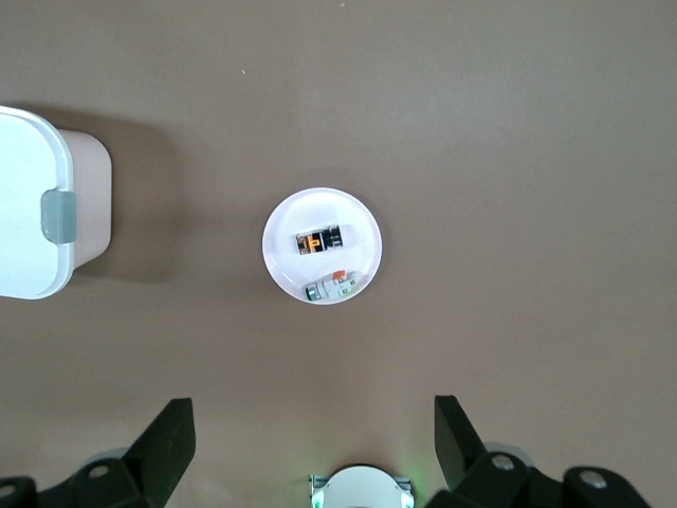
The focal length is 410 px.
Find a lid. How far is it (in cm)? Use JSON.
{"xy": [36, 163], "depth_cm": 48.3}
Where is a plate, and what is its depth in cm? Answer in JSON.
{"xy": [311, 211], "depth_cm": 62.8}
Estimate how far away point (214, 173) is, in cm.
63.0
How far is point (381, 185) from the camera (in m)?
0.623
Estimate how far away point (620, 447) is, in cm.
71.1
